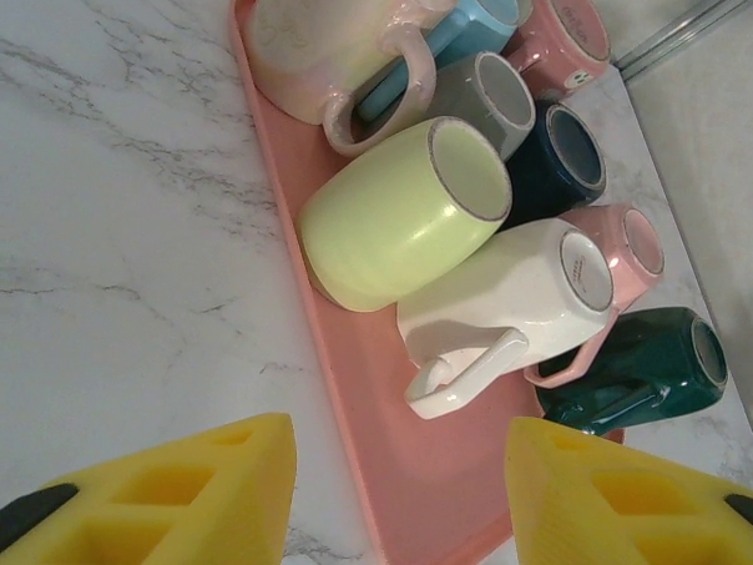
Would panning the wrist camera slightly right bring the white mug at (530, 296) nearer the image centre? Answer in JSON.
Answer:
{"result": "yes"}
If the image were rotated a full 360 degrees, which side would the pink mug at (625, 235) be on, right or left? Answer in JSON.
Answer:
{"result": "right"}
If a cursor moved straight across the picture from left to right, would it pass the pink mug at (625, 235) before the green mug at (419, 202)? Answer in JSON.
Answer:
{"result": "no"}
If the image is revealed gradually from the bottom up, which of the white mug at (530, 296) or the green mug at (419, 202) appears first? Answer in JSON.
Answer:
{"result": "the white mug"}
Which piece, right or left, would the white mug at (530, 296) land in if the picture were sliced top to bottom at a point between the white mug at (530, 296) and the cream mug at (317, 44)? Answer in JSON.
Answer:
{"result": "right"}
Scanning this photo from bottom to top, which do you reach first, the cream mug at (317, 44) or the white mug at (530, 296)? Answer in JSON.
Answer:
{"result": "the white mug"}
